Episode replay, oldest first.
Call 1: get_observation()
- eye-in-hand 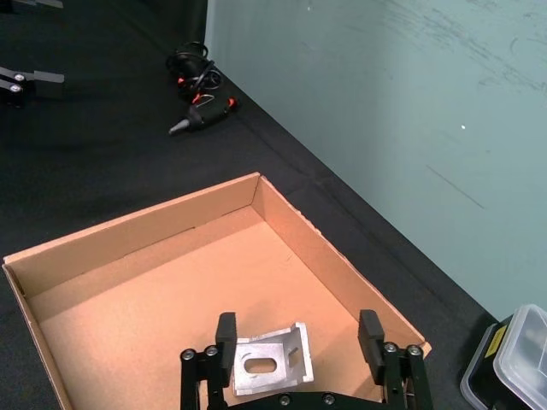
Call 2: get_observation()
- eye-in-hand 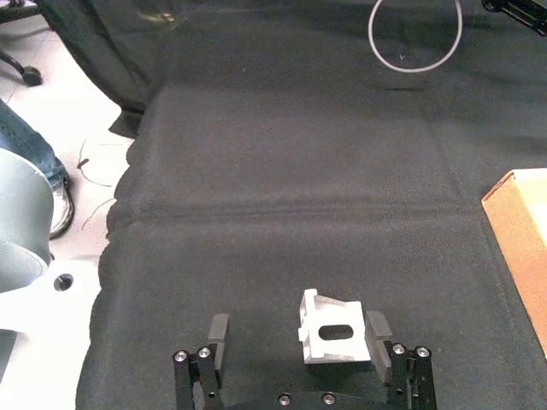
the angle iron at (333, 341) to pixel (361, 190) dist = 12 cm
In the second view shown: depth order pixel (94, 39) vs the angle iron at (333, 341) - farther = pixel (94, 39)
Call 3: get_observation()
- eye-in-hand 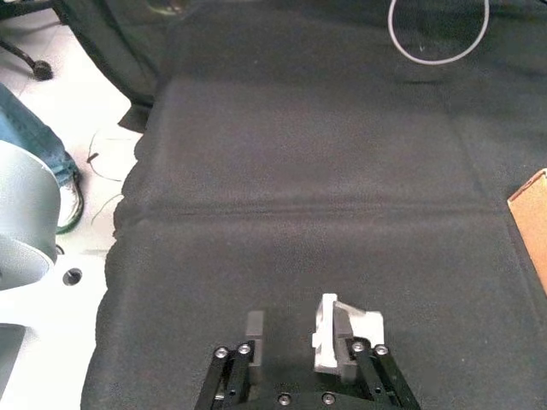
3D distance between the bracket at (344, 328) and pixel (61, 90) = 151 cm
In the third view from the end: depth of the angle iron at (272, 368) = 23 cm
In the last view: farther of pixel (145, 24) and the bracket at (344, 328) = pixel (145, 24)
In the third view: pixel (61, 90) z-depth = 129 cm
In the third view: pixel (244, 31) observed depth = 34 cm
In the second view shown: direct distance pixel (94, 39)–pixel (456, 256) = 117 cm
